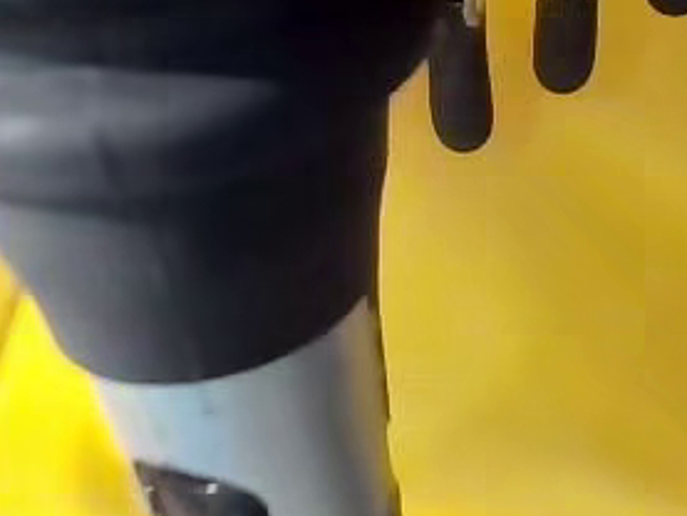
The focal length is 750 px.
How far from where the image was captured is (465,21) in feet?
0.426

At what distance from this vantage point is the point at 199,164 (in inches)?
2.18

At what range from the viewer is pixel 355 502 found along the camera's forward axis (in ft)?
0.256

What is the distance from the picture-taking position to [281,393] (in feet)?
0.227

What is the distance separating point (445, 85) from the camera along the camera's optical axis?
144mm

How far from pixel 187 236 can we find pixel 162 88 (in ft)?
0.038

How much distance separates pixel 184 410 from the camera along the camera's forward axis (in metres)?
0.069

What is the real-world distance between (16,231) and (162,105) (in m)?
0.016

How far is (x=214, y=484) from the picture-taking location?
7.3cm

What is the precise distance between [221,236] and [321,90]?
13 millimetres

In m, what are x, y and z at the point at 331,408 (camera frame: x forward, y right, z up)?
(0.072, -0.001, -0.013)

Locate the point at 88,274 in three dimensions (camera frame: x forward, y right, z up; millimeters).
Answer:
(62, -19, -1)

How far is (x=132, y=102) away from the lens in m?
0.054

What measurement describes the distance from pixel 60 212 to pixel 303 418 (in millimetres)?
27

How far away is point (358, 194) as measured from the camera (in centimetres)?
6.5

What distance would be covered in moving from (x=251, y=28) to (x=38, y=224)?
2.2 cm

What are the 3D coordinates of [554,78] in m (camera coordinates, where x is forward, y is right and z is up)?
(0.143, 0.042, 0.036)

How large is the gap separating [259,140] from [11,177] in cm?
1.8
